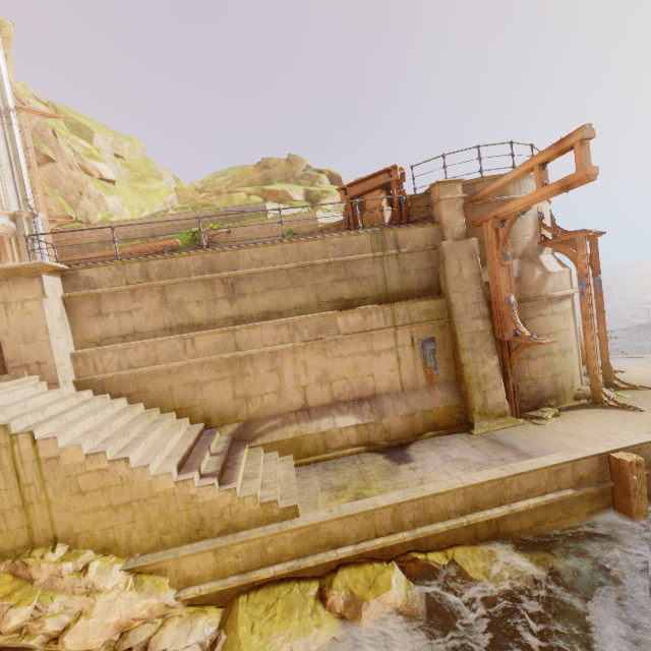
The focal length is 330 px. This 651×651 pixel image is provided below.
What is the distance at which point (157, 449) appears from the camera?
653 cm

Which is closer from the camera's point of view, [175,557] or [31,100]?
[175,557]

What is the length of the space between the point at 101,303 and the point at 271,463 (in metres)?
5.85

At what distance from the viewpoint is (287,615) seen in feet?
18.4

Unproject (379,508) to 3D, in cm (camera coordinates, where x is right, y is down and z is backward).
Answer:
(106, 355, -633)

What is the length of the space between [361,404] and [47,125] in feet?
81.9

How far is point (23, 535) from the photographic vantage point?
561cm

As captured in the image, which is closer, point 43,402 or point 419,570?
point 419,570

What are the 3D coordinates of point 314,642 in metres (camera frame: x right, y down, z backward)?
(-0.18, 5.28, -5.42)

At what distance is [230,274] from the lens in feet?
28.1

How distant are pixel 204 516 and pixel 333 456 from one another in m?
3.49

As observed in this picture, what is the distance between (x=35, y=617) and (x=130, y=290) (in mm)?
6374

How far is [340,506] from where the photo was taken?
6.48 m

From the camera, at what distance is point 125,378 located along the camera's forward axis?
26.9ft

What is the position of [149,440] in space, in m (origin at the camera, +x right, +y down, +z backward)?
(-3.62, 2.37, -6.67)

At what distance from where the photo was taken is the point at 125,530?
19.2 feet

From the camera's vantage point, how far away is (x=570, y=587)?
6184 millimetres

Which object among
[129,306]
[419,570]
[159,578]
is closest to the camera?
[159,578]

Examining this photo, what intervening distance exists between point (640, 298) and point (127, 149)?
237 ft

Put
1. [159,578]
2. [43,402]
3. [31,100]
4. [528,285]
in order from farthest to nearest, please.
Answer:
[31,100] → [528,285] → [43,402] → [159,578]

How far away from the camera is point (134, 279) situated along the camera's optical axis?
8.34 meters

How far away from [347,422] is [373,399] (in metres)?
1.02

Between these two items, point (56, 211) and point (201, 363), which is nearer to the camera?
point (201, 363)
